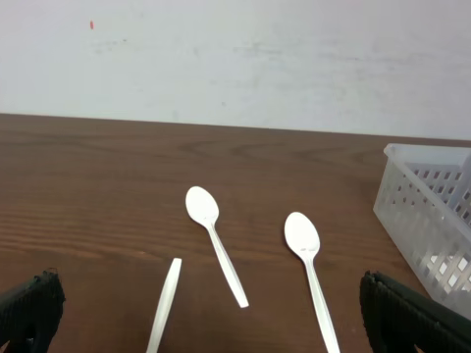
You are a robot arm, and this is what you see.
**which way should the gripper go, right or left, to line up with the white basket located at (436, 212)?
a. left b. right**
b.

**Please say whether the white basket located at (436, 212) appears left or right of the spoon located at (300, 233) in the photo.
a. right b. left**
a.

